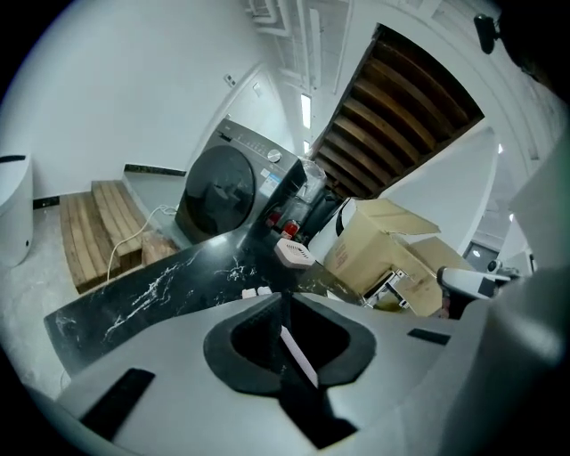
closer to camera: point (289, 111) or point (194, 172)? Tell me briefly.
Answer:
point (194, 172)
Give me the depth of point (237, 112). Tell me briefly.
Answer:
Approximately 1654 mm.
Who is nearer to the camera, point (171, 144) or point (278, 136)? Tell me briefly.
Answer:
It looks like point (171, 144) is nearer.
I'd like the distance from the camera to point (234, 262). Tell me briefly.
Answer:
Roughly 219 mm.
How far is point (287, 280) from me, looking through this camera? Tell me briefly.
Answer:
About 268 mm.
